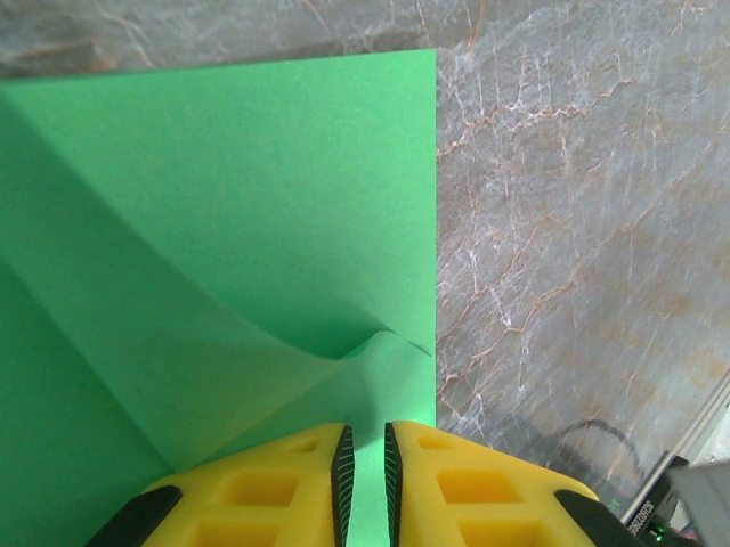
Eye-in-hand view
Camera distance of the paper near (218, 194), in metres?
roughly 0.062 m
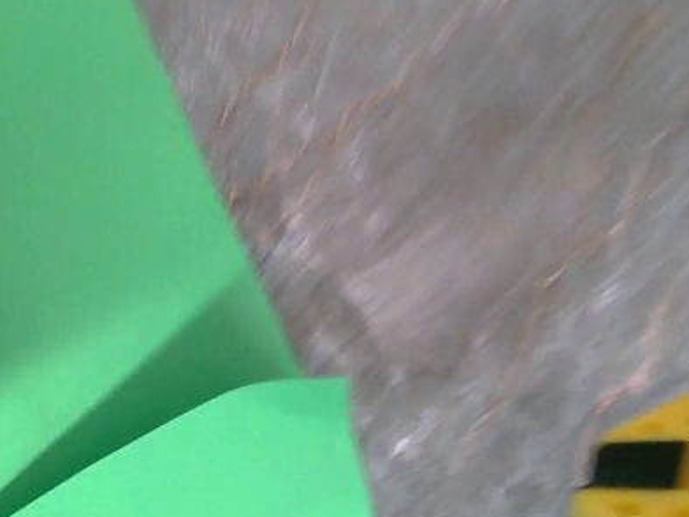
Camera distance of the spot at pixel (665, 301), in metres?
roughly 0.300 m
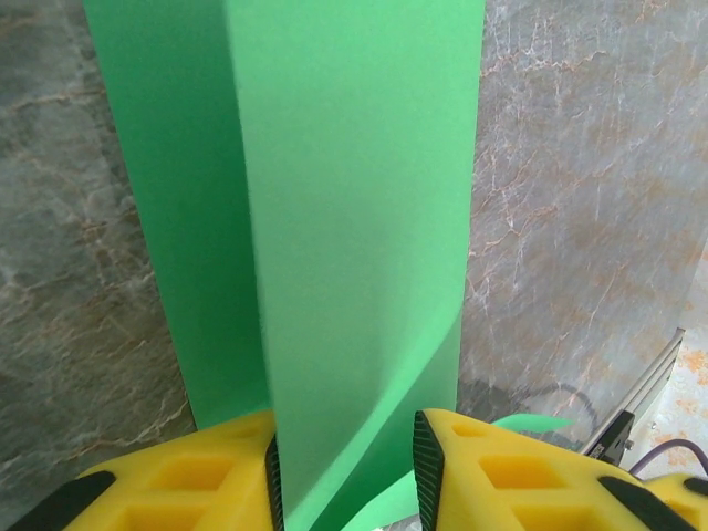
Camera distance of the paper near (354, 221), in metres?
roughly 0.101 m
